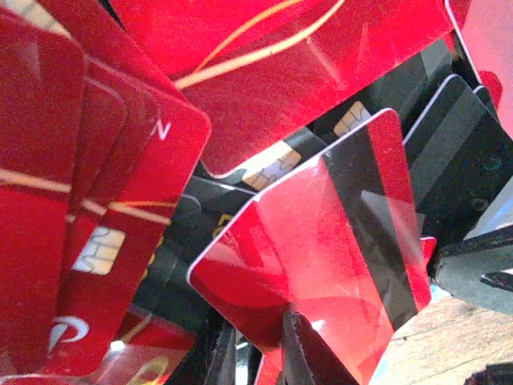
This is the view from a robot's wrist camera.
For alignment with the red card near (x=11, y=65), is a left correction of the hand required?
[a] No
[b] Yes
[b] Yes
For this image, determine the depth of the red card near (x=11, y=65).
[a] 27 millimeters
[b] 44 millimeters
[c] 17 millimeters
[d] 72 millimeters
[b] 44 millimeters
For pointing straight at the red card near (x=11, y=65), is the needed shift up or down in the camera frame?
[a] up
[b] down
[a] up
